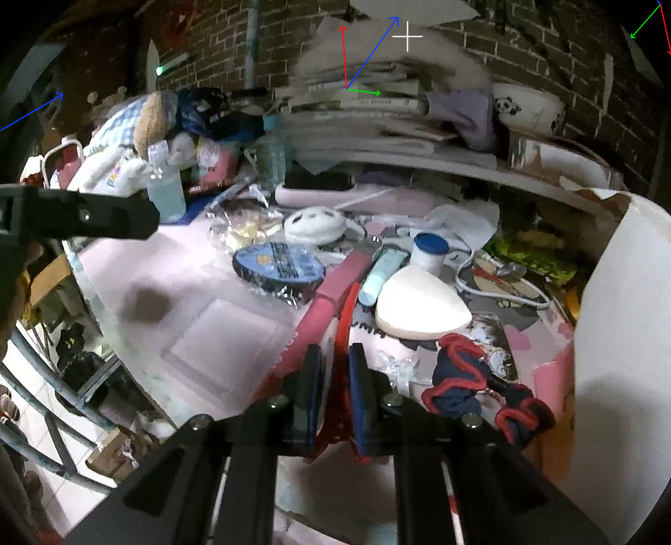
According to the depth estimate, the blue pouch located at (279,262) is 17.9 centimetres from the camera.
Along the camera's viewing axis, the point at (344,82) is 28.9 centimetres out.
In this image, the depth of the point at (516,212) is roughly 29.7 centimetres.
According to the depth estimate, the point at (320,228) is 22.4 centimetres from the camera.
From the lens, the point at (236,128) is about 31.4 centimetres away.
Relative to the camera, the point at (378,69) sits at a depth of 25.9 centimetres.
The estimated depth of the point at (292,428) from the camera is 6.7 centimetres.
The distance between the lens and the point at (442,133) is 26.7 centimetres.
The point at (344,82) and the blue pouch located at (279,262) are 30.3 centimetres apart.
